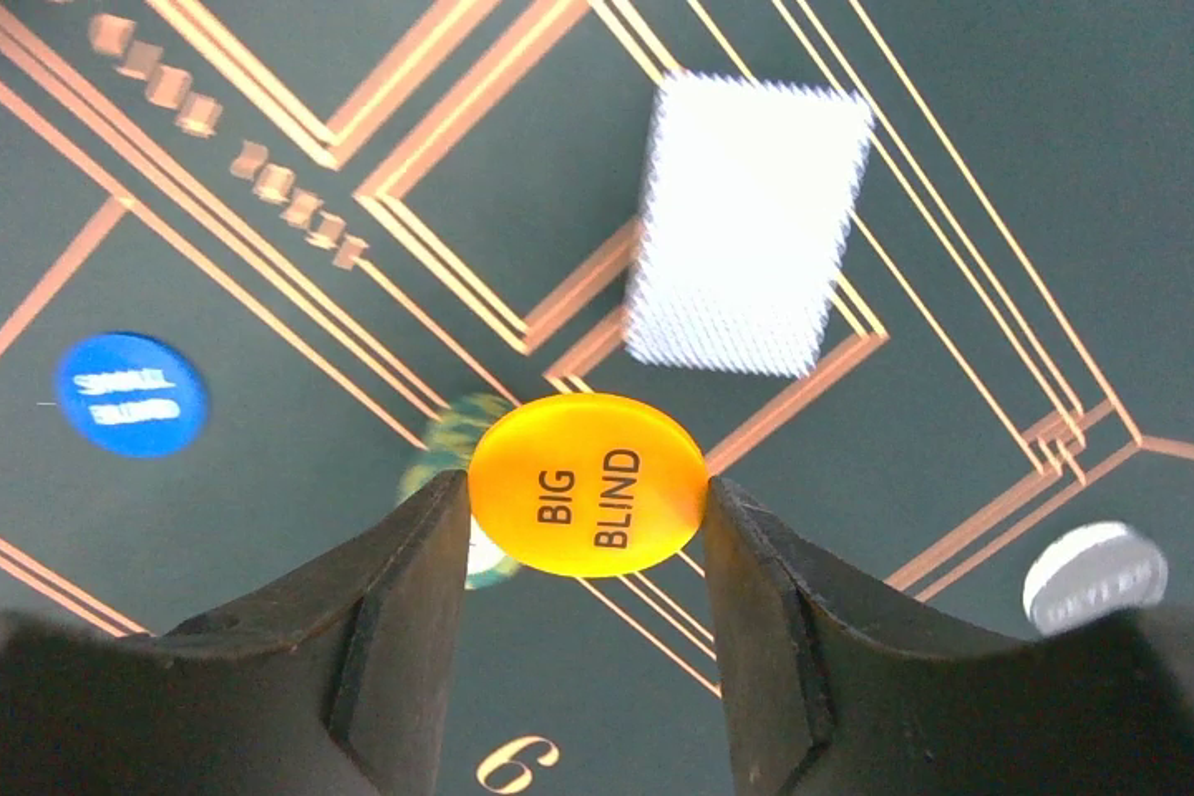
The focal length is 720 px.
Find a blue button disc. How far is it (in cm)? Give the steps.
Position in the image: (128, 388)
Opposite edges: (57, 395), (204, 395)
Size in the image = 204 − 57 = 147 px
Physical size ≈ 5.3 cm
Distance = focal length × physical size ÷ size in the image = 720 × 5.3 ÷ 147 = 26.0 cm
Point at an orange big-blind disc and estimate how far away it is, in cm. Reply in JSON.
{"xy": [587, 471], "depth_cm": 13.7}
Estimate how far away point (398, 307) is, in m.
0.26
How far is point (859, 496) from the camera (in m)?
0.31
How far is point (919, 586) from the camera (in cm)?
33.2
